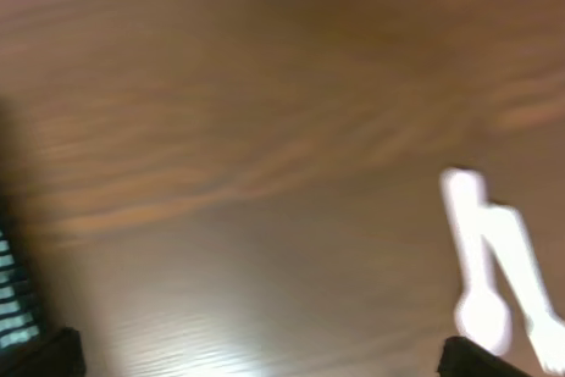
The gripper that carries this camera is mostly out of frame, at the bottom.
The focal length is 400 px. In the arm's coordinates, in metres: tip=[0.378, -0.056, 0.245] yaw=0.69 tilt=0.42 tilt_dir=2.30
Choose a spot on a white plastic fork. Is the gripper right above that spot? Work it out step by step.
White plastic fork: pixel (552, 334)
Where the gripper would land: (264, 256)
Error right in the image ≈ 0.253 m
Error up in the image ≈ -0.069 m
Image right, in the arm's axes = (cos(yaw), sin(yaw)) = (cos(0.69), sin(0.69)) = (0.771, 0.637)
Image up, in the arm's axes = (-sin(yaw), cos(yaw)) = (-0.637, 0.771)
Move = error right × image right + error up × image up = 0.253 × (0.771, 0.637) + (-0.069) × (-0.637, 0.771) = (0.239, 0.108) m
Goal = tip + move = (0.378, -0.056) + (0.239, 0.108) = (0.617, 0.052) m
Distance to move = √(0.239² + 0.108²) = 0.262 m
Lined up (within 0.02 m)? 0.262 ≥ 0.02, so no
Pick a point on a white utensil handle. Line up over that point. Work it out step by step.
White utensil handle: pixel (463, 188)
Where the gripper would land: (264, 256)
Error right in the image ≈ 0.172 m
Error up in the image ≈ 0.059 m
Image right, in the arm's axes = (cos(yaw), sin(yaw)) = (cos(0.69), sin(0.69)) = (0.771, 0.637)
Image up, in the arm's axes = (-sin(yaw), cos(yaw)) = (-0.637, 0.771)
Move = error right × image right + error up × image up = 0.172 × (0.771, 0.637) + 0.059 × (-0.637, 0.771) = (0.095, 0.155) m
Goal = tip + move = (0.378, -0.056) + (0.095, 0.155) = (0.473, 0.099) m
Distance to move = √(0.095² + 0.155²) = 0.182 m
Lined up to begin with (within 0.02 m)? 0.182 ≥ 0.02, so no
